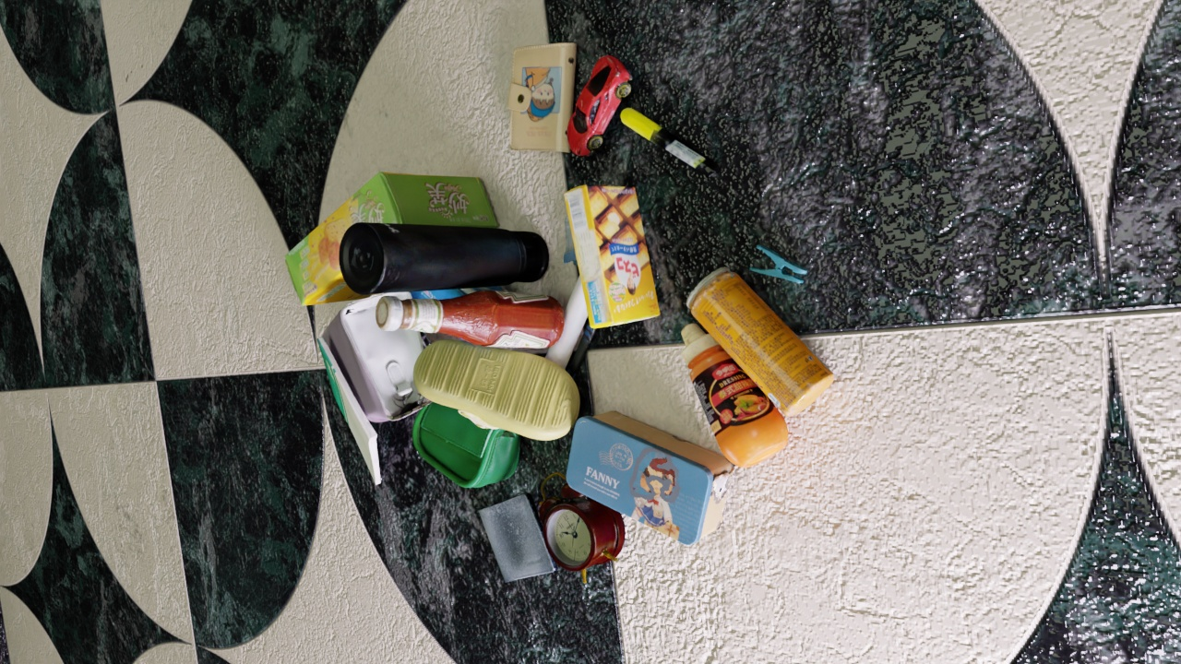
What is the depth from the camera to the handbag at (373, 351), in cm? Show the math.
Edge pixels: (352, 302), (415, 411)
Actual size parallel to the image plane ≈ 15.4 cm
Size in the image = √((415 - 352)² + (411 - 302)²) = 126 px
Focal length ≈ 850 px
Distance from the camera = focal length · actual size / size in the image = 850 · 15.4 / 126 = 103.9 cm
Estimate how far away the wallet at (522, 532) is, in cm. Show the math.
Edge pixels: (502, 501), (531, 577)
Actual size parallel to the image plane ≈ 9.7 cm
Size in the image = √((531 - 502)² + (577 - 501)²) = 81 px
Distance from the camera = focal length · actual size / size in the image = 850 · 9.7 / 81 = 101.8 cm
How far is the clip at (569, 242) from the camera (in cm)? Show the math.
Edge pixels: (565, 216), (565, 263)
Actual size parallel to the image plane ≈ 5.1 cm
Size in the image = 263 - 216 = 47 px
Distance from the camera = focal length · actual size / size in the image = 850 · 5.1 / 47 = 92.2 cm
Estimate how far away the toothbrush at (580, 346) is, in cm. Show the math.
Edge pixels: (591, 327), (570, 373)
Actual size parallel to the image plane ≈ 5.5 cm
Size in the image = √((591 - 570)² + (373 - 327)²) = 51 px
Distance from the camera = focal length · actual size / size in the image = 850 · 5.5 / 51 = 91.7 cm
